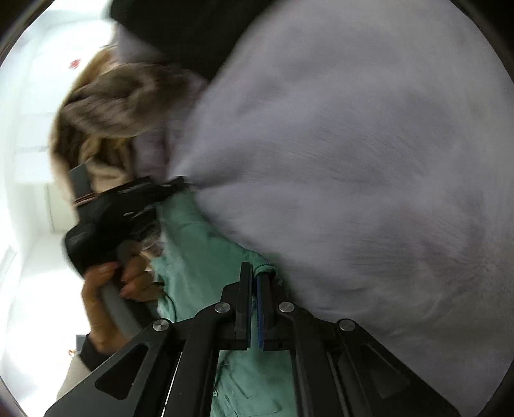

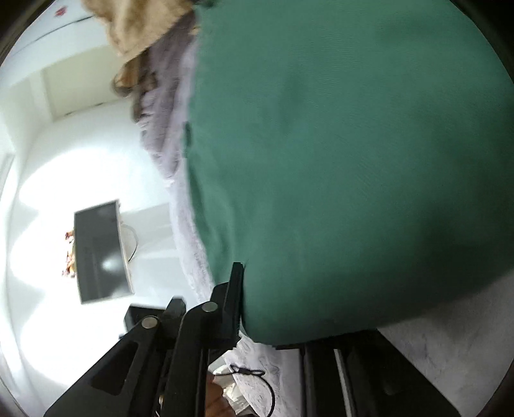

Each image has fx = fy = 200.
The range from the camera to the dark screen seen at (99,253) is 109 cm.
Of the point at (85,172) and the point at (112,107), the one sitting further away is the point at (112,107).
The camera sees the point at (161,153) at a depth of 56 cm.
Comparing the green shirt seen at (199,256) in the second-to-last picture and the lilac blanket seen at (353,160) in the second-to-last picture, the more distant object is the green shirt.
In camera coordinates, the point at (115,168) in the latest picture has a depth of 147 cm.
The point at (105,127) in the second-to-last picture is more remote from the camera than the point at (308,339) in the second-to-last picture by 21 cm.
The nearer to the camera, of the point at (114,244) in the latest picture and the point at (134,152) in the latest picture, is the point at (114,244) in the latest picture.
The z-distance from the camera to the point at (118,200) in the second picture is 133 cm.
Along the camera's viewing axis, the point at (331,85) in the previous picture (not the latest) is 9 cm out.
